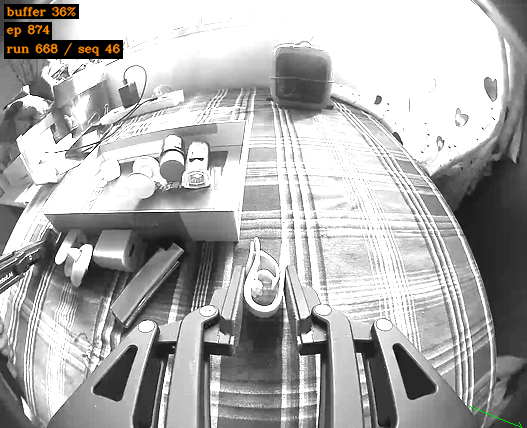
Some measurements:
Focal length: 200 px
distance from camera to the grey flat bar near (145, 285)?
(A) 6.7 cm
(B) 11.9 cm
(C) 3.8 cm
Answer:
B
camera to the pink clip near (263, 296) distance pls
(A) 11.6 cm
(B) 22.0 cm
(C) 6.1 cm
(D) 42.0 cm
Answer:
A
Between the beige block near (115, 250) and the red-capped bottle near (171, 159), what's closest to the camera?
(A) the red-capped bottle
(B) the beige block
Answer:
B
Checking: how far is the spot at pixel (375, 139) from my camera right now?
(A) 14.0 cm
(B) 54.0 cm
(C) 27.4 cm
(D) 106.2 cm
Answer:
C
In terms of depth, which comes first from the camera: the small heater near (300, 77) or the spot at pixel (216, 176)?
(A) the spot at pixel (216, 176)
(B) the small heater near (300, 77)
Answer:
A
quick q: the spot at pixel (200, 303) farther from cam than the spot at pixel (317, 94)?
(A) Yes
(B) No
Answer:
B
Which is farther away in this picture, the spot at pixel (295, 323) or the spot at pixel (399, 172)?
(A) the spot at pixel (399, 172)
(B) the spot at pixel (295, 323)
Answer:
A
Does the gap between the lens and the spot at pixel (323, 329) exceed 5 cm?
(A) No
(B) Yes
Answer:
B
